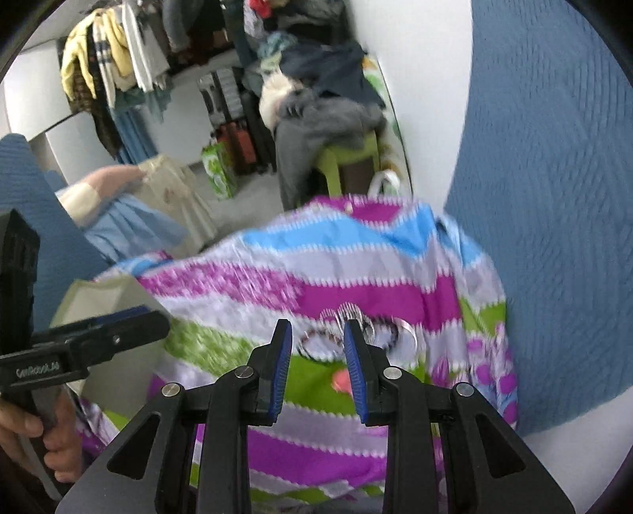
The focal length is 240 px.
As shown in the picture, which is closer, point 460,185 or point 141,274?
point 460,185

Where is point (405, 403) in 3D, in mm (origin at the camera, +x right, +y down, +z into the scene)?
(28, 43, 63)

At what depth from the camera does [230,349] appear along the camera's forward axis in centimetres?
28.0

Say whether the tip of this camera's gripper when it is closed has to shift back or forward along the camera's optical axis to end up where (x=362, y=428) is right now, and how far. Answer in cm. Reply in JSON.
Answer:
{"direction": "forward", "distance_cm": 6.8}

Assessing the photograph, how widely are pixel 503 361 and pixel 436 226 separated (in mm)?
192

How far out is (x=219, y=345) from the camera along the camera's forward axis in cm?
28.5

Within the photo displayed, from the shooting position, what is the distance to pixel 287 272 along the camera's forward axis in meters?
0.35

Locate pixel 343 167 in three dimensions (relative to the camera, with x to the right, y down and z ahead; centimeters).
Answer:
(8.8, -28.8, 68.0)

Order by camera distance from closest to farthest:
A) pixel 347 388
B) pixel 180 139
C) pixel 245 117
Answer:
1. pixel 347 388
2. pixel 245 117
3. pixel 180 139

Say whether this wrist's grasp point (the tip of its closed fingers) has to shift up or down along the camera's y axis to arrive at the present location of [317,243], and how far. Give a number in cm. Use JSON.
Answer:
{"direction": "up", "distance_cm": 6.8}

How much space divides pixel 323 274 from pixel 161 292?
280mm

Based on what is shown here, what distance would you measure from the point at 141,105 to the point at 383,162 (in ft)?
7.97

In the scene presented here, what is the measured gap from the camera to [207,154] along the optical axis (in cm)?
125.6

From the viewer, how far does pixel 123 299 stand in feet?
0.77

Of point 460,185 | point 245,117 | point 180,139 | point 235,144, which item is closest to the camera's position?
point 460,185

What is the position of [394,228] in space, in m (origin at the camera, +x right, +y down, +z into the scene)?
(0.123, -0.054, 0.358)

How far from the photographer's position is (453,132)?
0.36 m

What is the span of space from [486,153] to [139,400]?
0.54m

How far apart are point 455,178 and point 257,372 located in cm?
35.2

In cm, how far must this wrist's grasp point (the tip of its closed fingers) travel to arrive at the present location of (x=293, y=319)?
17.8

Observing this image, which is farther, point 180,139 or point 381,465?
point 180,139

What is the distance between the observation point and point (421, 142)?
56.2 centimetres

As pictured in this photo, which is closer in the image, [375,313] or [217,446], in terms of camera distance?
[217,446]

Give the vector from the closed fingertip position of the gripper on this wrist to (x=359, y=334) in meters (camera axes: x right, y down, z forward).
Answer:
(0.019, -0.004, -0.023)

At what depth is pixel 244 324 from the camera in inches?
11.99

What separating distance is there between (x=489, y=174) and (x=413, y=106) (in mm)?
466

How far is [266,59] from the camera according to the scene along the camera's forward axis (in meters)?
1.04
